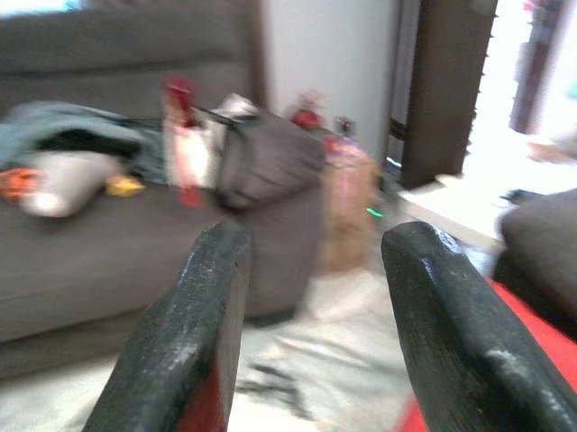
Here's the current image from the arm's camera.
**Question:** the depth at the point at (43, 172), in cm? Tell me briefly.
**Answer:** The z-distance from the camera to the point at (43, 172) is 79.9cm.

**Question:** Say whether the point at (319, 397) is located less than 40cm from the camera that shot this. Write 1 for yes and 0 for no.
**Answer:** 0

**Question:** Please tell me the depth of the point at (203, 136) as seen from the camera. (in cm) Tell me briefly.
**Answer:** In this image, the depth of the point at (203, 136) is roughly 92.7cm.

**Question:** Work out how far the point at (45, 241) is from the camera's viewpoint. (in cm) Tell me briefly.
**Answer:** The camera is separated from the point at (45, 241) by 80.6cm.

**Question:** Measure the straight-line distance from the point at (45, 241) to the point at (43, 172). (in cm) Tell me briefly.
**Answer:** distance from the point at (45, 241) to the point at (43, 172) is roughly 15.2cm

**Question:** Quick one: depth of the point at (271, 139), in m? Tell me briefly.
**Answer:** The distance from the camera to the point at (271, 139) is 0.900m.

